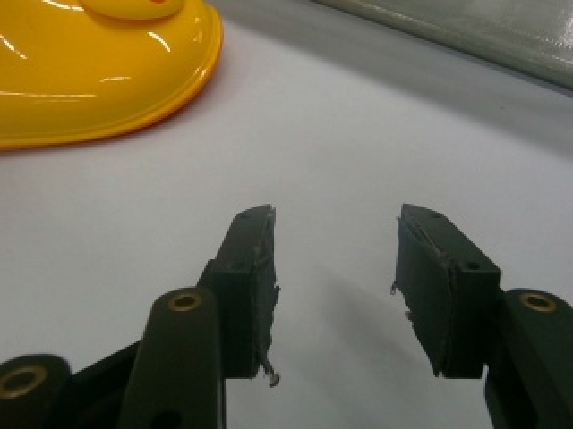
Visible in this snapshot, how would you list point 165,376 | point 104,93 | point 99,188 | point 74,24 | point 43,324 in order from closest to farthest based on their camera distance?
point 165,376 < point 43,324 < point 99,188 < point 104,93 < point 74,24

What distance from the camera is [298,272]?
0.465 feet

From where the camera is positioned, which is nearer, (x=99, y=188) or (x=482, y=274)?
(x=482, y=274)

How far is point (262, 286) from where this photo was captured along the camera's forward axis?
0.079 meters

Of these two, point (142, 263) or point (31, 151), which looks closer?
point (142, 263)

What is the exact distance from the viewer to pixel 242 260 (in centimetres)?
7.6

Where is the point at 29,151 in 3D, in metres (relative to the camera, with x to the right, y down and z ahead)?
(-0.120, -0.030, 0.187)

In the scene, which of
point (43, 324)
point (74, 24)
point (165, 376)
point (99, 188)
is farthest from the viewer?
point (74, 24)

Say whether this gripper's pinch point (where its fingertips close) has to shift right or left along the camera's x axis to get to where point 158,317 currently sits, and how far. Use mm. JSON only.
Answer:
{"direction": "left", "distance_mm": 35}

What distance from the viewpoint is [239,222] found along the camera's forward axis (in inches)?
3.64

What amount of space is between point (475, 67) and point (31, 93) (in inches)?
8.79

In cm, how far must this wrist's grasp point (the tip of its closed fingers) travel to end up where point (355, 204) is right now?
4.6

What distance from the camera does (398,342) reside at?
0.125 metres

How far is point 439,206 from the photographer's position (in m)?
0.151

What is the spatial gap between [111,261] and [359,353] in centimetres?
9.7

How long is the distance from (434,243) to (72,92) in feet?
0.631

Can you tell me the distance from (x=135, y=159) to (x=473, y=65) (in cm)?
17.2

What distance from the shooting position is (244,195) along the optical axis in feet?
0.532

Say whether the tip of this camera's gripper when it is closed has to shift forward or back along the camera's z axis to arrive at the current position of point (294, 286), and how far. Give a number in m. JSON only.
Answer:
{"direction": "forward", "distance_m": 0.027}

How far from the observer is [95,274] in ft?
0.487

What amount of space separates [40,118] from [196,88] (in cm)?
7.5

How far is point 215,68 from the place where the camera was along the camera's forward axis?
0.687 ft

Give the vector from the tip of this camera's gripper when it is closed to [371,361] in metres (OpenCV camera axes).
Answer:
(0.013, 0.041, 0.011)

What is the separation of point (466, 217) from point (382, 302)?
4.9 centimetres

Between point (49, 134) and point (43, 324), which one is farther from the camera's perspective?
point (49, 134)

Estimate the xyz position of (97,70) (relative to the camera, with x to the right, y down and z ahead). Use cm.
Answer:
(-9.6, -7.4, 20.3)

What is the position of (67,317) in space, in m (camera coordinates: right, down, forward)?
(-0.077, 0.036, 0.140)
